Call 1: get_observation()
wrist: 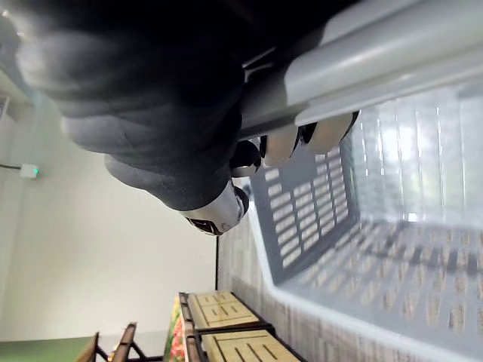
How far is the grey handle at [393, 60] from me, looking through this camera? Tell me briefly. It's about 2.0 in away.
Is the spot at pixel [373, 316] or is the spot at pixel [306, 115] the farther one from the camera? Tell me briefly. It would be the spot at pixel [373, 316].
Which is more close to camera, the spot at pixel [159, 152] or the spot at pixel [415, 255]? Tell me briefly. the spot at pixel [159, 152]
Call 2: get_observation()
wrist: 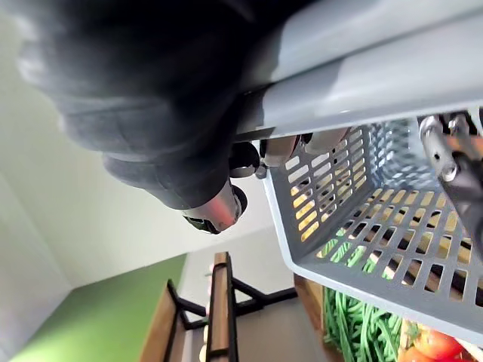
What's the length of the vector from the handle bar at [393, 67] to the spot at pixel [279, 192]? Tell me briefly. Roughly 7.6 in.
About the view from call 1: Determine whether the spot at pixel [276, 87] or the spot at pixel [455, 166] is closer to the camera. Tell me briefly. The spot at pixel [276, 87].
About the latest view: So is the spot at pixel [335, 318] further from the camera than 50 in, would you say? no
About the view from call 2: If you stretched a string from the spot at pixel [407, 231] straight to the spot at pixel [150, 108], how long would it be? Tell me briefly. I'd say 12.7 in.
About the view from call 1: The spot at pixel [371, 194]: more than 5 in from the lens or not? yes
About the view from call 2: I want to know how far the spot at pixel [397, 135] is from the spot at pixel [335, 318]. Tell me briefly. approx 20.5 in
